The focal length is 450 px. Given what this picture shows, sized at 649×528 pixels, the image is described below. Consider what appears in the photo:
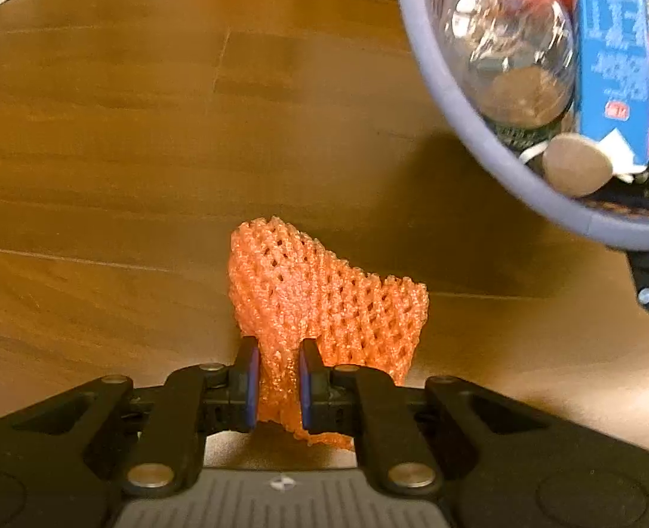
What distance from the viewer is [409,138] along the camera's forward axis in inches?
11.45

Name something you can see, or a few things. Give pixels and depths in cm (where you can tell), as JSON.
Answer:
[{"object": "orange foam net", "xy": [328, 313]}, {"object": "basket", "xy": [424, 38], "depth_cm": 15.6}]

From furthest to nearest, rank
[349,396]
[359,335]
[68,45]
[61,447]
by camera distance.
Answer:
1. [68,45]
2. [359,335]
3. [349,396]
4. [61,447]

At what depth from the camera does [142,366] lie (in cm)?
17.9

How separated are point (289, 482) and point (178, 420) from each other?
0.026 meters

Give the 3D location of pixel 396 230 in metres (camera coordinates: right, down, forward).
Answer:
(0.039, -0.018, 0.245)

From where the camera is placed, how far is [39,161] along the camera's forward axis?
0.747 feet

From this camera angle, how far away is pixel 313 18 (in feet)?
1.204

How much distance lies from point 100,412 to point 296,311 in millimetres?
87

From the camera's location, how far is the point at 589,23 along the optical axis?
0.156m

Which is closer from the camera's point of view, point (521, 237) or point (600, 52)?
point (600, 52)

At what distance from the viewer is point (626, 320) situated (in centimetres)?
24.3

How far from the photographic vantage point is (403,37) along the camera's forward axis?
374 mm

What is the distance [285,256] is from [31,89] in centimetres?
25.1

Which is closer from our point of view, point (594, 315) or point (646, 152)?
point (646, 152)

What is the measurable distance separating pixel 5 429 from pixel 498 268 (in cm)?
24.0

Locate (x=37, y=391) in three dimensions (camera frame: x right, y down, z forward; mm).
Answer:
(-122, 57, 162)

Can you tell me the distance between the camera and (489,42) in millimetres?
161
